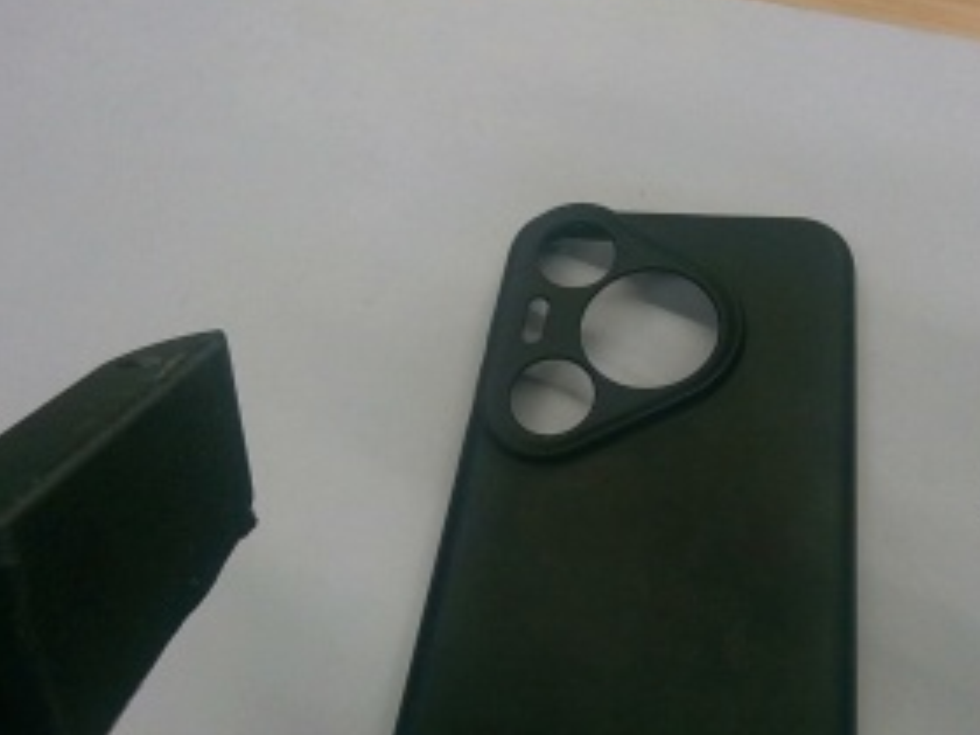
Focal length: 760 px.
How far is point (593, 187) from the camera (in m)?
0.198
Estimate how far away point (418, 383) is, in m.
0.177
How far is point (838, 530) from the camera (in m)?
0.138
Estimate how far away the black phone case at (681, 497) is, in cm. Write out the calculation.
True size ≈ 7.6 cm
Edges: (453, 497), (852, 497)
Size in the image = 852 − 453 = 399 px
Distance from the camera = focal length × true size / size in the image = 760 × 7.6 / 399 = 14.5 cm
